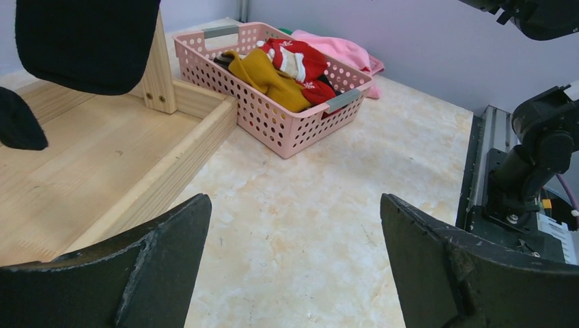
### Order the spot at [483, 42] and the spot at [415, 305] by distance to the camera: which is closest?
The spot at [415, 305]

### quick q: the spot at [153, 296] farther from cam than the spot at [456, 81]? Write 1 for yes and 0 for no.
0

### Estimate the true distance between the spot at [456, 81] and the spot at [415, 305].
29.1 in

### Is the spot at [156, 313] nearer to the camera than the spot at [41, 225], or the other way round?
The spot at [156, 313]

